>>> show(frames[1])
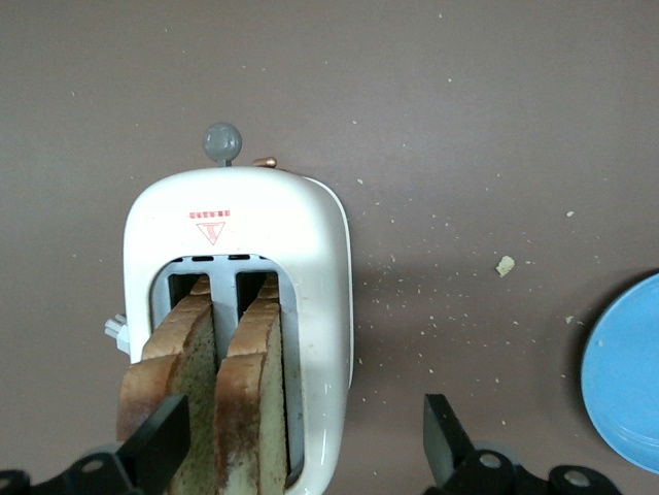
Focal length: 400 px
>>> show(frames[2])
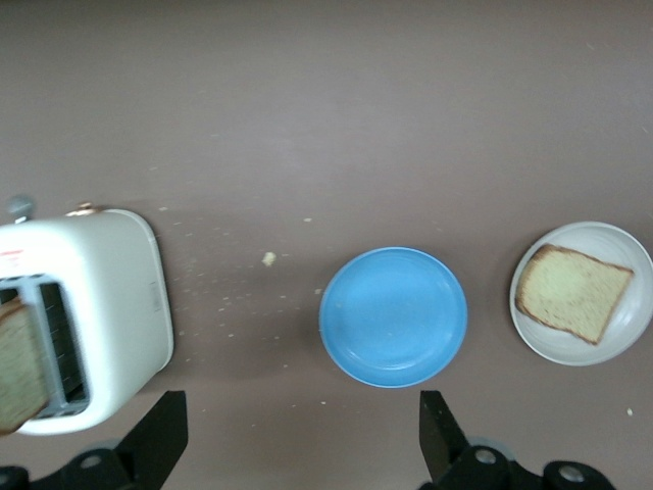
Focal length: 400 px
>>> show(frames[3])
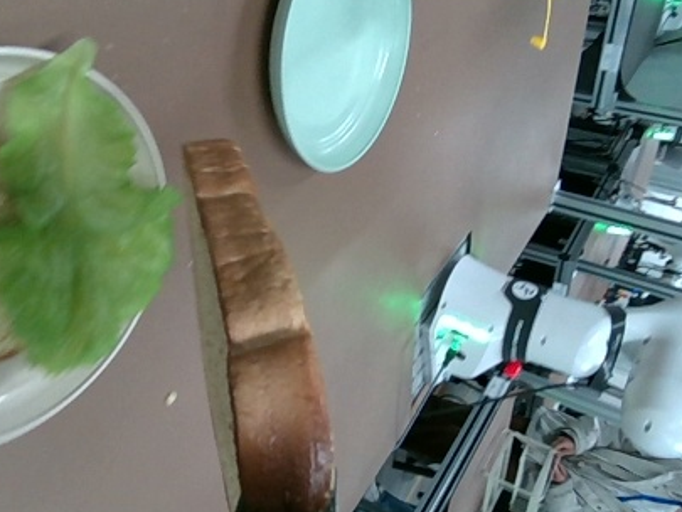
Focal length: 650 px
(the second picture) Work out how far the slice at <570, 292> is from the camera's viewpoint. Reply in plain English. Roughly 529mm.
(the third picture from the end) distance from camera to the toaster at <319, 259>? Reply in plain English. Roughly 231mm.
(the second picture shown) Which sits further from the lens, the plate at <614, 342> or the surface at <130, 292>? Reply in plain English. The plate at <614, 342>, by depth.
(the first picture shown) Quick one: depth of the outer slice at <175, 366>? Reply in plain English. Approximately 183mm.
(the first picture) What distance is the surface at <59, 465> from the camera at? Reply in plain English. Around 437mm.
